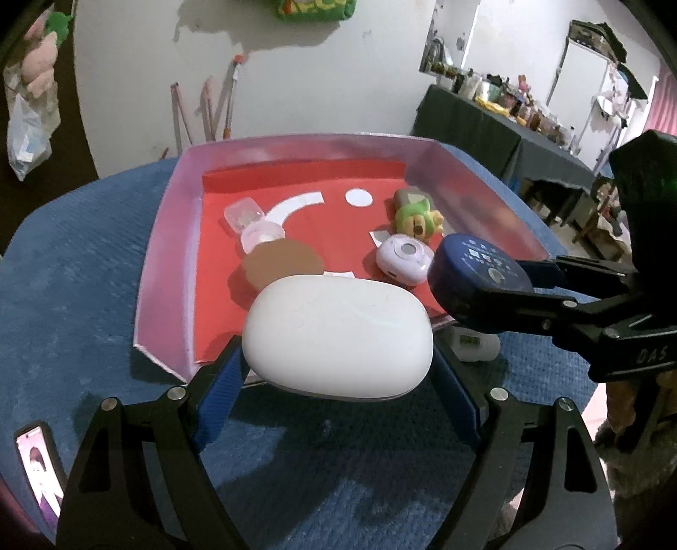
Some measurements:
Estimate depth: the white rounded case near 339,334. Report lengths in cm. 9.5 cm
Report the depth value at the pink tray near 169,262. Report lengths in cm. 16.3 cm
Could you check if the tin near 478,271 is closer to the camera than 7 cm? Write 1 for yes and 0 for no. 0
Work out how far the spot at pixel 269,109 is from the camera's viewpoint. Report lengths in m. 1.034 m
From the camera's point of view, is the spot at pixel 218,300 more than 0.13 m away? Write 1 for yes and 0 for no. 1
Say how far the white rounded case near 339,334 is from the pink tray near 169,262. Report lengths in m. 0.143 m
